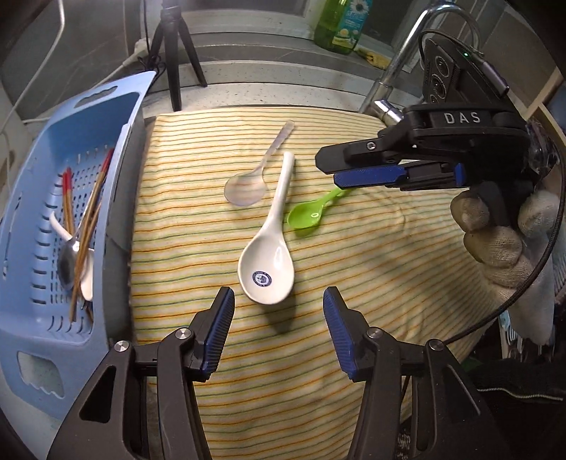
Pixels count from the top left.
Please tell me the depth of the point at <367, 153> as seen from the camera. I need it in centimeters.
11.5 cm.

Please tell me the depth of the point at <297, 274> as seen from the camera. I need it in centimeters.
17.8 cm.

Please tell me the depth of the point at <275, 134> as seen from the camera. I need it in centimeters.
24.3 cm.

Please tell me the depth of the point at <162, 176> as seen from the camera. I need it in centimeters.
18.7 cm.

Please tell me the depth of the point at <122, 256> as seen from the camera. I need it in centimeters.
14.4 cm.

